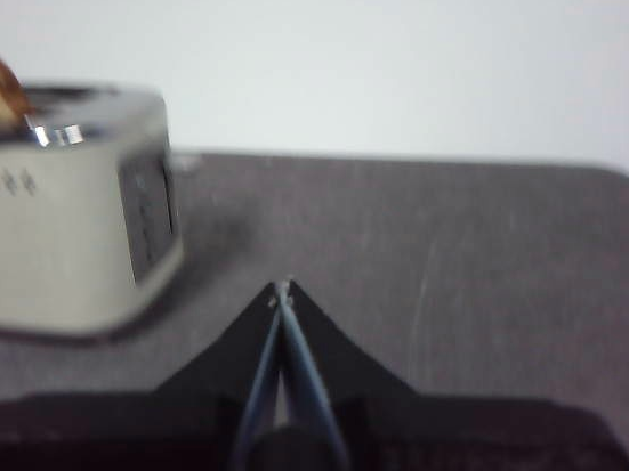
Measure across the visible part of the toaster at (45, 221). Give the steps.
Actual span ≈ 20.0 cm
Edge pixels: (45, 86), (45, 332)
Span in the image = 332 - 86 = 246 px
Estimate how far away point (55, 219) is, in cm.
35.0
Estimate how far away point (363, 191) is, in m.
0.679
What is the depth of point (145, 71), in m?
0.811
